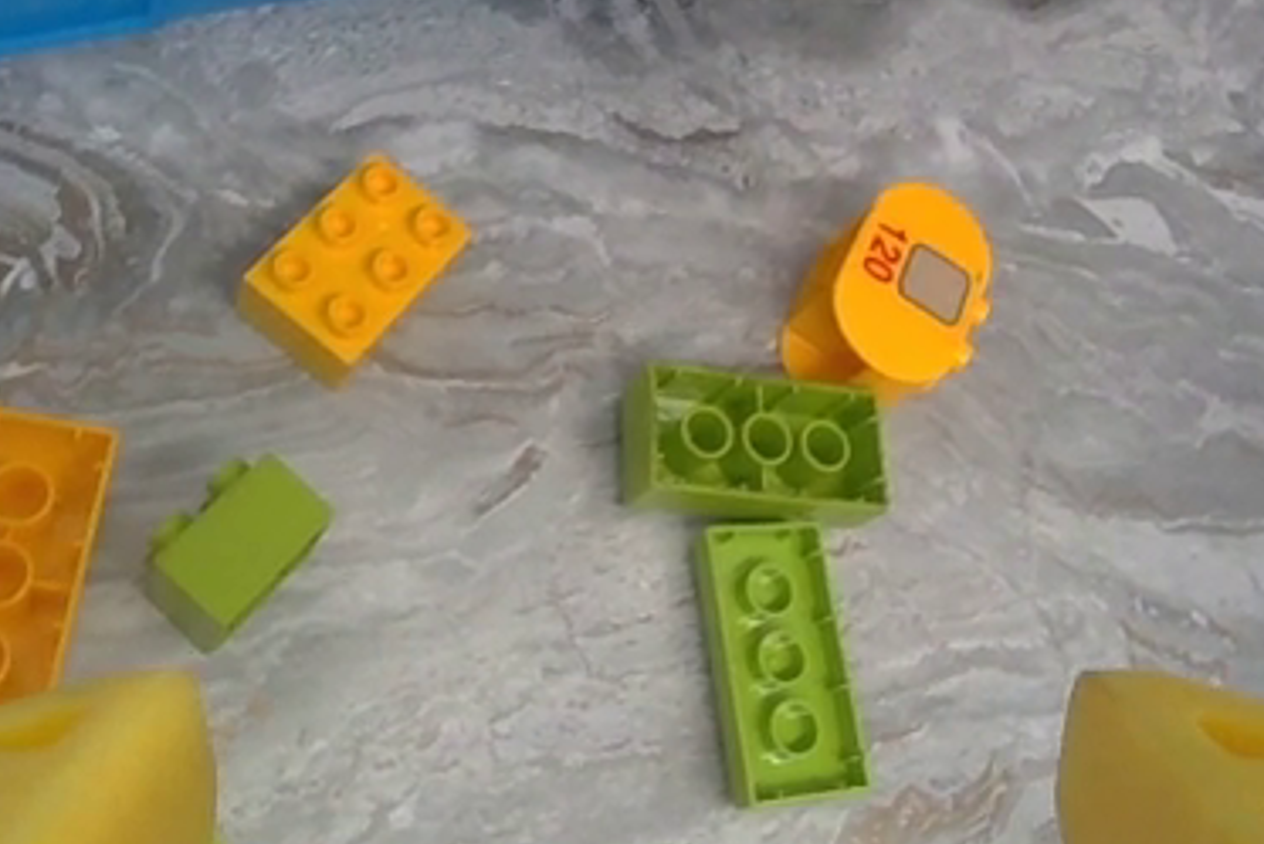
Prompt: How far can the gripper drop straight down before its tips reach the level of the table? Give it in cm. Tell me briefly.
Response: To bring its tips level with the table, the hand must descend 20.8 centimeters.

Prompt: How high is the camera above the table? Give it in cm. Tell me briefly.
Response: The camera is 30.0 centimeters above the table.

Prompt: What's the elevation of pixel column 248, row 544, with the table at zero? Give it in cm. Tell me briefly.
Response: Relative to the table, the height of pixel column 248, row 544 is 3.1 centimeters.

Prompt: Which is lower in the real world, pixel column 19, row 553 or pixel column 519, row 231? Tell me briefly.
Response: Of pixel column 19, row 553 and pixel column 519, row 231, pixel column 519, row 231 is lower.

